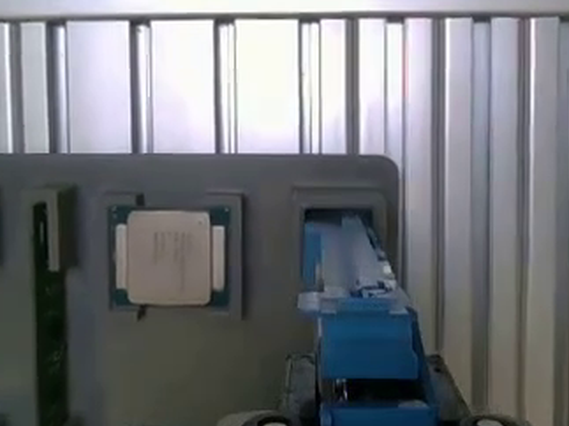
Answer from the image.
From the lens, the square silver CPU chip at pixel x=168, y=254 is about 12.2 inches away.
A string stretched from the fixture plate at pixel x=173, y=347 to the surface at x=87, y=145 would measure 4.0 inches.
For the disk at pixel x=365, y=425 versus the fixture plate at pixel x=173, y=347, the deeper object is the fixture plate.
The estimated depth of the surface at x=134, y=224 from the camera is 12.1 inches.
The 3D distance between the disk at pixel x=365, y=425 and the square silver CPU chip at pixel x=168, y=254 comes to 8.0 inches.
